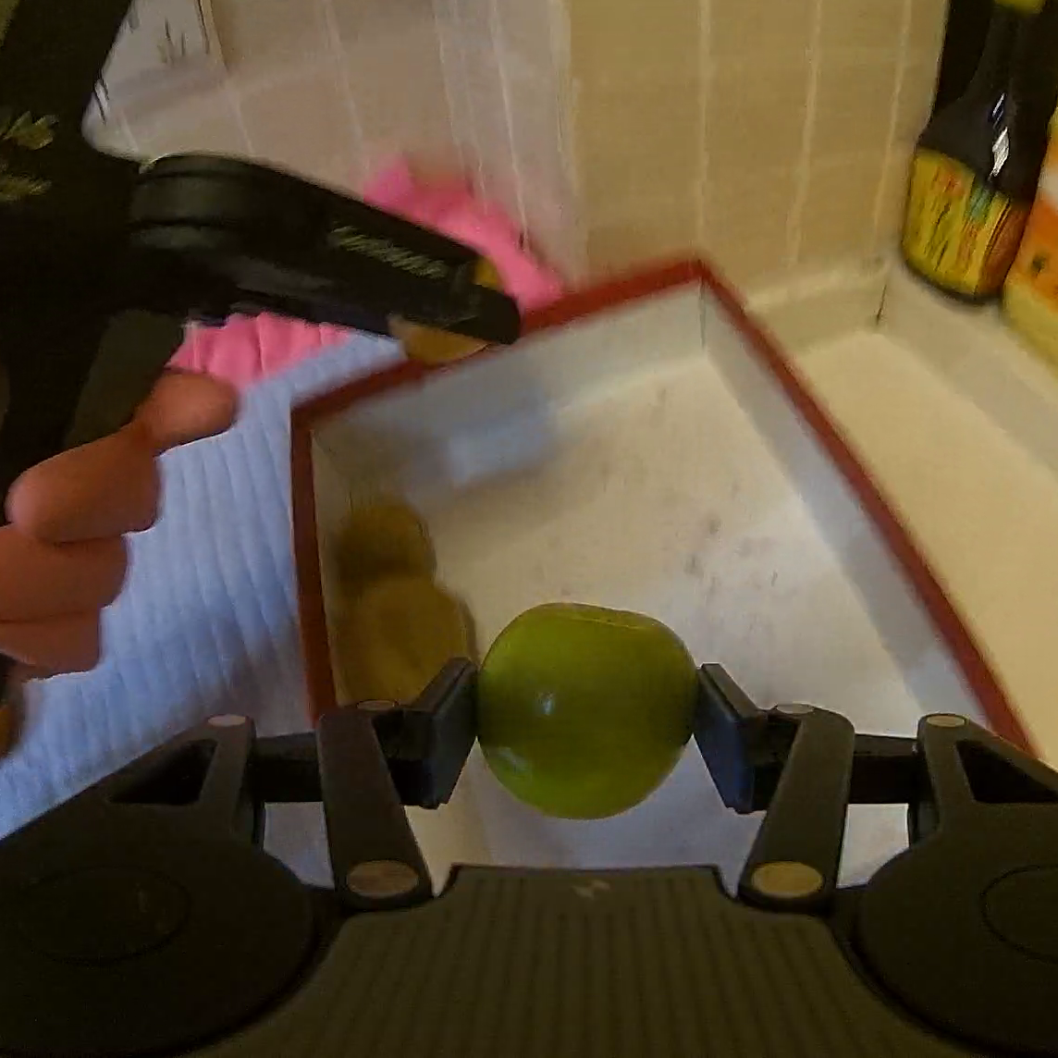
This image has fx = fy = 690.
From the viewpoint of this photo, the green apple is 115 mm away.
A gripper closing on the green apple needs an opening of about 39 mm.
